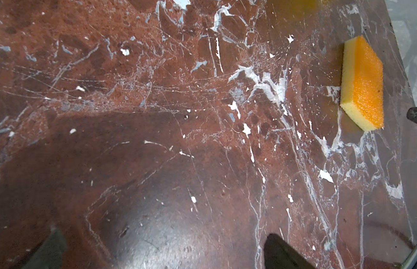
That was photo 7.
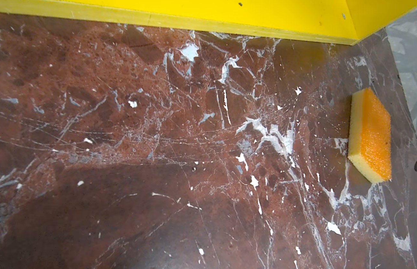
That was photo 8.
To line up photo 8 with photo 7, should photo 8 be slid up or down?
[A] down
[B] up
B
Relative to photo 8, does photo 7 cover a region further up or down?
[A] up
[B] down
B
